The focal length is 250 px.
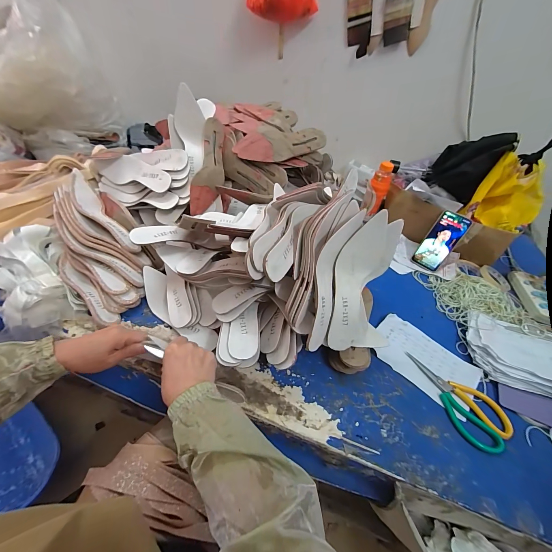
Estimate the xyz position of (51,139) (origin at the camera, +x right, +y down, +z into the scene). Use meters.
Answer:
(-0.765, -0.466, 0.868)

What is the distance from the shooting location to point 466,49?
71.1 centimetres

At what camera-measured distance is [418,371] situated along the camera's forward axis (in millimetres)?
503

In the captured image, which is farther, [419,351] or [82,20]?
[82,20]

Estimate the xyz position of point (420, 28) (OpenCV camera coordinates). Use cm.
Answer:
(41.2, -70.3, 72.4)

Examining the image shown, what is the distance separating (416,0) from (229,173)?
704 mm

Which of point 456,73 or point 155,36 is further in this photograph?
point 155,36

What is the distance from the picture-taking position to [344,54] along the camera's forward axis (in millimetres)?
816

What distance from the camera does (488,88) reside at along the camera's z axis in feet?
2.427

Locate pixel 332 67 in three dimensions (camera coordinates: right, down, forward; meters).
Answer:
(0.190, -0.695, 0.848)

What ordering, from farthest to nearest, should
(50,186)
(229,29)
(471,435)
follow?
(229,29) → (50,186) → (471,435)

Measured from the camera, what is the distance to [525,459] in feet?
1.344

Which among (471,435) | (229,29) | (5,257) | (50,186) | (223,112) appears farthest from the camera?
(229,29)

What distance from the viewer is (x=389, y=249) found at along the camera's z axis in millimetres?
426

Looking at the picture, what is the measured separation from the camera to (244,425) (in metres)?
0.293

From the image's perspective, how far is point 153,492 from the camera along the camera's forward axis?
405 mm

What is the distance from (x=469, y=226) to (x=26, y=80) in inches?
53.43

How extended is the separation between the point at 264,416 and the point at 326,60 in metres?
1.047

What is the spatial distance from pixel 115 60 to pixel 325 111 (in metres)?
0.880

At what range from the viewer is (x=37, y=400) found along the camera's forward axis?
95.5cm

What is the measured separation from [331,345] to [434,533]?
0.344 meters

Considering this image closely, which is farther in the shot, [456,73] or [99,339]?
[456,73]

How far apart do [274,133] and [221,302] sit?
426mm
